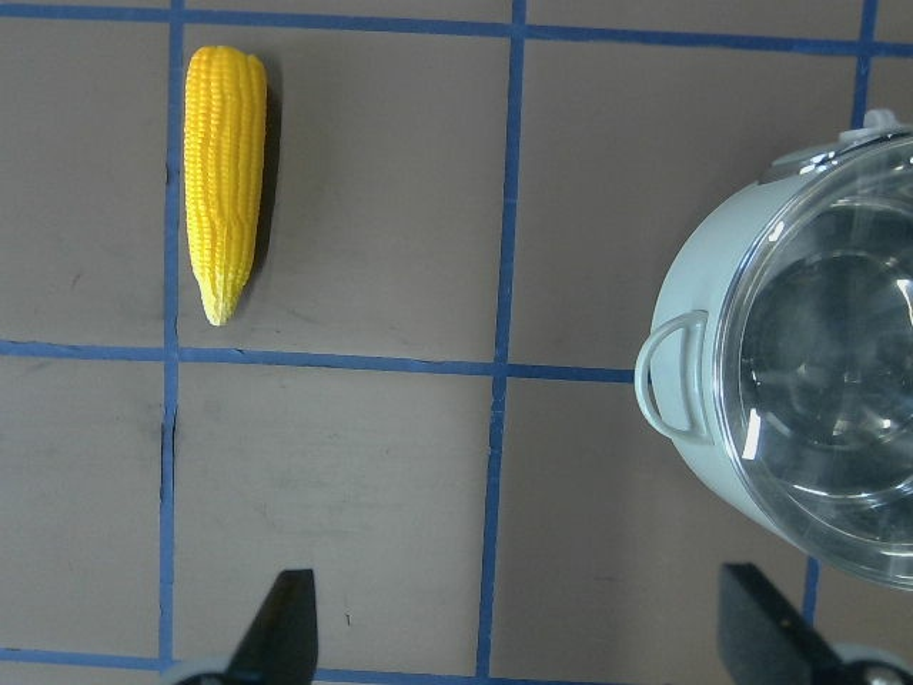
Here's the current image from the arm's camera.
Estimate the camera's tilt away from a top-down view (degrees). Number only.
5
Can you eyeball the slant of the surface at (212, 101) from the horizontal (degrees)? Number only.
2
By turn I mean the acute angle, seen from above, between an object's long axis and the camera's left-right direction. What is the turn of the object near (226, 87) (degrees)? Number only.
86
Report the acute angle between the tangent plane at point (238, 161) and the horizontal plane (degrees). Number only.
36
